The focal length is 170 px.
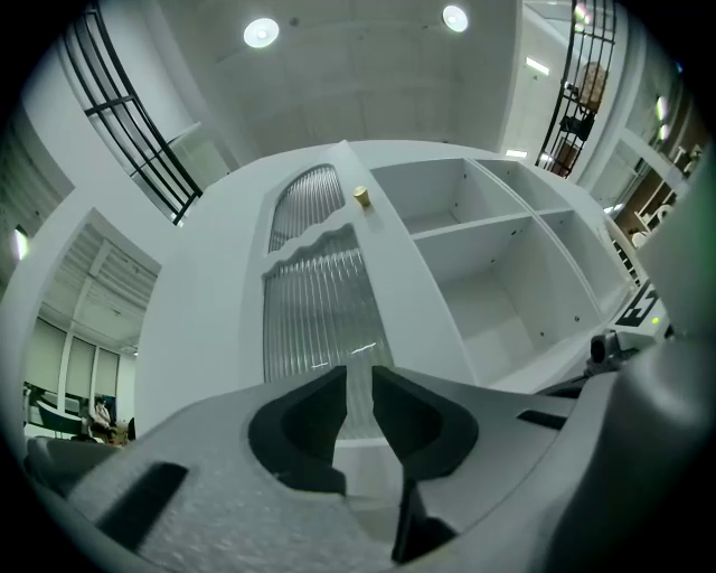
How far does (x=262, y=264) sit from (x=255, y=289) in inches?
2.03

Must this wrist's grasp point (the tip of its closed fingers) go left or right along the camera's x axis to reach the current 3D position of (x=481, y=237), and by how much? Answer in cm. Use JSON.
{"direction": "right", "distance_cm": 27.7}

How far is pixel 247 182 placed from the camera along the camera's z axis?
120.1cm

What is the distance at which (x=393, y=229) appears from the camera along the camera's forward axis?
0.613ft

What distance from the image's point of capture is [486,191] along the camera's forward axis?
0.41m

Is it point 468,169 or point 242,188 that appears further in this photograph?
point 242,188

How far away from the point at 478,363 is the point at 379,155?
1326 mm

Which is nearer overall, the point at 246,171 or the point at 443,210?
the point at 443,210

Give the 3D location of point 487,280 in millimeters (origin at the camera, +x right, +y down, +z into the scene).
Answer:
(418, -16, 473)

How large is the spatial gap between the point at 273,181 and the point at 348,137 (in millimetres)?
3190

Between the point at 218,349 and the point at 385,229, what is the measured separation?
697mm

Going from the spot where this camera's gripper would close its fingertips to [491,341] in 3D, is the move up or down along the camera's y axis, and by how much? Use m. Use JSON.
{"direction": "down", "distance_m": 0.106}

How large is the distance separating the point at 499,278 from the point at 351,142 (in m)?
1.60

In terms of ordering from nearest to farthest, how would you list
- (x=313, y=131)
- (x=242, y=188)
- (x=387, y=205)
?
(x=387, y=205)
(x=242, y=188)
(x=313, y=131)

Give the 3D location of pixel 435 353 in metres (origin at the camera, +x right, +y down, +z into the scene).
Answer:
(0.062, 0.055, 0.124)

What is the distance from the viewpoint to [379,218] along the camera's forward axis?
20.3 cm

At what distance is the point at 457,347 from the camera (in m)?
0.12

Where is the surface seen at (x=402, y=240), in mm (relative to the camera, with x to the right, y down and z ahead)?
(47, -49, 176)

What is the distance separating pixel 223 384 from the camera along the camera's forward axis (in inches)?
17.02

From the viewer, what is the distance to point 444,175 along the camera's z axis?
1.624 feet

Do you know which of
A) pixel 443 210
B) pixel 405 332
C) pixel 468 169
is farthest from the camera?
pixel 443 210

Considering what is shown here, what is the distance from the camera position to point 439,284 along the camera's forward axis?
493mm

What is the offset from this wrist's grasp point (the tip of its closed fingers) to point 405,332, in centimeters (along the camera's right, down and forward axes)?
(3.2, -1.3, 2.8)

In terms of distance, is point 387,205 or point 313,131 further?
point 313,131

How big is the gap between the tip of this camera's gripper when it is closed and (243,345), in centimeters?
21.5

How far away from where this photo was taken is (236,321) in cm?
53.8

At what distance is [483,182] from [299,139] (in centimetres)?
411.3
